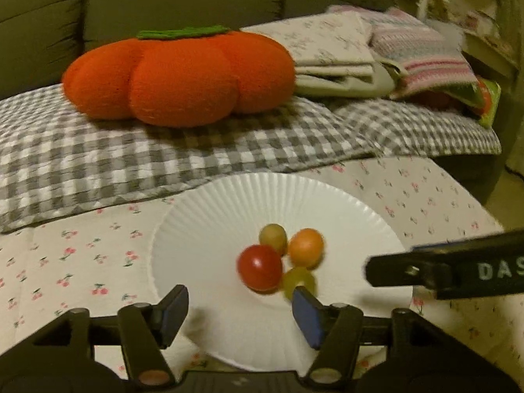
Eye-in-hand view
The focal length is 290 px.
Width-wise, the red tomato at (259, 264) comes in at 1.4 inches.
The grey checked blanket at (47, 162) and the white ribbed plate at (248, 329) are 11.5 inches apart.
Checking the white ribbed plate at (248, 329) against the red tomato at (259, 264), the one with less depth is the white ribbed plate.
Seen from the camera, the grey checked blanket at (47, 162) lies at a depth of 11.2 inches.
